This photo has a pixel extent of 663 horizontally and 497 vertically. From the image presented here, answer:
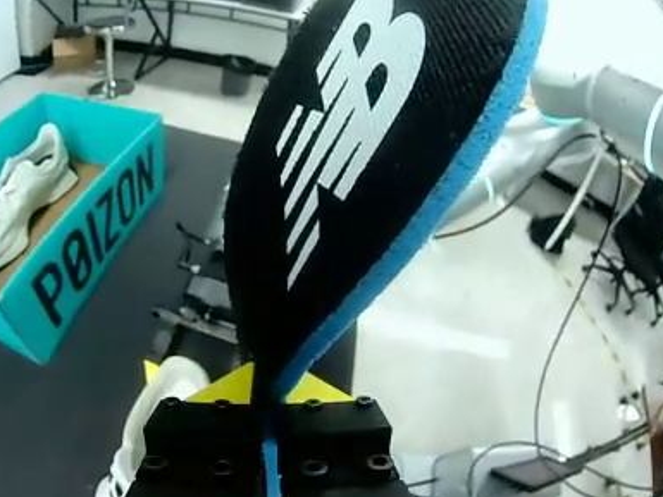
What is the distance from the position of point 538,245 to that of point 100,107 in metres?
2.75

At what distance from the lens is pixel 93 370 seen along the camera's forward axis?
0.37 m

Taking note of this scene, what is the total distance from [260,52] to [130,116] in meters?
2.57

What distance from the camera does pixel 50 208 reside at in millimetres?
491

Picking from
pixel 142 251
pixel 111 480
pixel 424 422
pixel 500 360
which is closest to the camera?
pixel 111 480

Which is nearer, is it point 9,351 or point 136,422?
point 136,422

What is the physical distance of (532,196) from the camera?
9.626 feet

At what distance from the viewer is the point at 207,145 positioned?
2.467ft

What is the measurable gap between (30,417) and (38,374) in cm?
6.3

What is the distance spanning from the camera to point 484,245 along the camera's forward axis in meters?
2.20

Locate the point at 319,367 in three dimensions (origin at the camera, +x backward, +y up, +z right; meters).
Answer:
(-0.496, -0.168, -0.013)

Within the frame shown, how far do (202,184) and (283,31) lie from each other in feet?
8.04

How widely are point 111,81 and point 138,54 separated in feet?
2.71

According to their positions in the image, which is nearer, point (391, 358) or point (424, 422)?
point (424, 422)

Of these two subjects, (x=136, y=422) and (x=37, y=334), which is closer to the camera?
(x=136, y=422)

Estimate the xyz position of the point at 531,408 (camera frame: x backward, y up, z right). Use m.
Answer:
(-1.466, -0.778, 1.005)

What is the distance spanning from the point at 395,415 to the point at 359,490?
4.467 feet

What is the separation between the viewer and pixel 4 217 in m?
0.38

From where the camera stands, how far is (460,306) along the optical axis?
1780 millimetres

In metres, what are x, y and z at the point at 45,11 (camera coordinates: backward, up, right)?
(-1.939, 2.123, -2.441)

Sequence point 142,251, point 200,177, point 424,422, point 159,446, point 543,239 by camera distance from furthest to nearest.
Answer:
point 543,239 → point 424,422 → point 200,177 → point 142,251 → point 159,446

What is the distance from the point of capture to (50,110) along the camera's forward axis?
50.5cm

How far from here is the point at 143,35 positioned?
2.55 m
